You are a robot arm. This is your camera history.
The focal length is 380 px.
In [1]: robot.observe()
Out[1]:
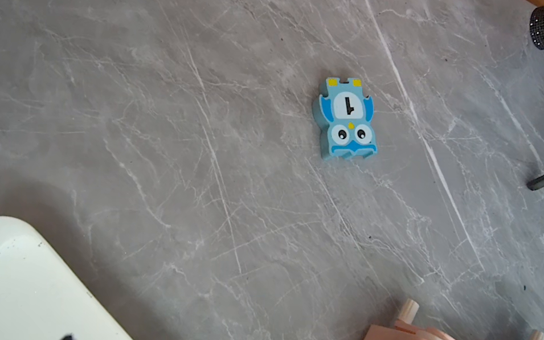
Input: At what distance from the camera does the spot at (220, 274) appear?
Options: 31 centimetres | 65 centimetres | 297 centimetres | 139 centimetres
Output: 31 centimetres
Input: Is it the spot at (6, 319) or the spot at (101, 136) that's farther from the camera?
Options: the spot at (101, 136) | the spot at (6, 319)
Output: the spot at (101, 136)
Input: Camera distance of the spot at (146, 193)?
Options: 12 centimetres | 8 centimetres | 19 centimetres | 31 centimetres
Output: 31 centimetres
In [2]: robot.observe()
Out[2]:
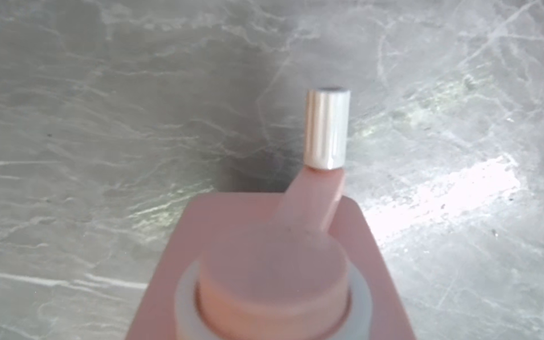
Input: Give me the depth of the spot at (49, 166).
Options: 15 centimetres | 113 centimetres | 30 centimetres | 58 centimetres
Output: 15 centimetres
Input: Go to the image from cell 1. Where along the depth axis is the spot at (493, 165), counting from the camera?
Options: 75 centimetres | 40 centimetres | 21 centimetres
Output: 40 centimetres
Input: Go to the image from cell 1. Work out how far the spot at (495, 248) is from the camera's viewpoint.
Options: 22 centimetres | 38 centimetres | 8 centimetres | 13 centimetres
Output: 38 centimetres
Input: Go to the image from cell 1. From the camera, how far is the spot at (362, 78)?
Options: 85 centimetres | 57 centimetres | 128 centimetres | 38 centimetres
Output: 38 centimetres
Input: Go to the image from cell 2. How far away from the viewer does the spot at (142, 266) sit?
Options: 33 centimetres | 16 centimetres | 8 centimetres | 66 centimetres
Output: 16 centimetres
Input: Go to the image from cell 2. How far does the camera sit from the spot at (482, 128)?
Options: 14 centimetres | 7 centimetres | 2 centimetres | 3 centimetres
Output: 14 centimetres
